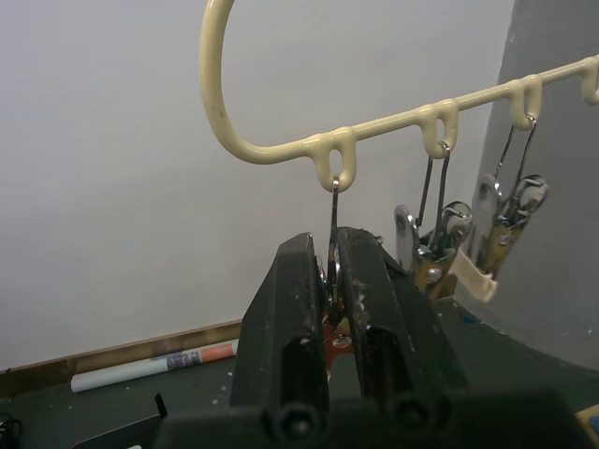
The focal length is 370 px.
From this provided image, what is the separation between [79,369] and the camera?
3.077 ft

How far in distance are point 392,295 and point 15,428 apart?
1.05 metres

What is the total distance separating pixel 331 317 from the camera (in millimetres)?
95

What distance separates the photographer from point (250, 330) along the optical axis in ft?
0.23

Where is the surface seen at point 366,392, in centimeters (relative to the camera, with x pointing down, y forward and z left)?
(3.0, 6.5, -1.2)

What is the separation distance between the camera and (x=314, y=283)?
79 millimetres

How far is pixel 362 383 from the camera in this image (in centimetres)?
6.6

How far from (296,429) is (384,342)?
0.074ft

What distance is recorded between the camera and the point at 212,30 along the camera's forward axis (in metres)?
0.09

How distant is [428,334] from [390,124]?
10.2cm

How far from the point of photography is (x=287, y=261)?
3.42 inches

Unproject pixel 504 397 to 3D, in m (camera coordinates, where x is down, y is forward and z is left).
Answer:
(0.023, 0.049, -0.028)

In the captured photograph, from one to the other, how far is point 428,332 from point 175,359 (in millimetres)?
1040

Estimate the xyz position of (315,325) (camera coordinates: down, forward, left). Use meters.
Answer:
(0.019, 0.067, -0.003)

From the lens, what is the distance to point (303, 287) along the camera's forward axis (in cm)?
7.6

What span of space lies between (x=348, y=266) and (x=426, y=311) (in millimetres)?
18

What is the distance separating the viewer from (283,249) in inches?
3.75

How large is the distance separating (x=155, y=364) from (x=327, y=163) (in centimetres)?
101.5
